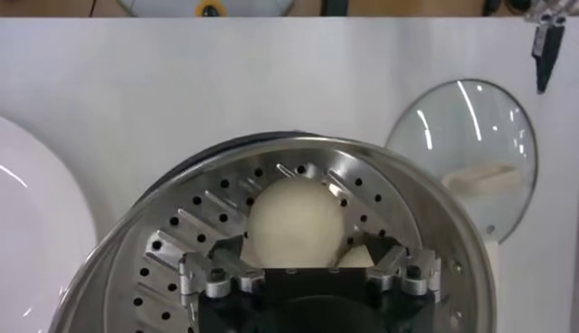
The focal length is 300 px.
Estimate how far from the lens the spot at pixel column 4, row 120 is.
29.1 cm
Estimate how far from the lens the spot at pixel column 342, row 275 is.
15.7 cm
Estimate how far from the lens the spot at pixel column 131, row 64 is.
33.6 cm
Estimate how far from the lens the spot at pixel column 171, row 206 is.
22.3 cm
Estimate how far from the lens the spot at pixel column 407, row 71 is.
42.2 cm
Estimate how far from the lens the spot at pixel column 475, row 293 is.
22.9 cm
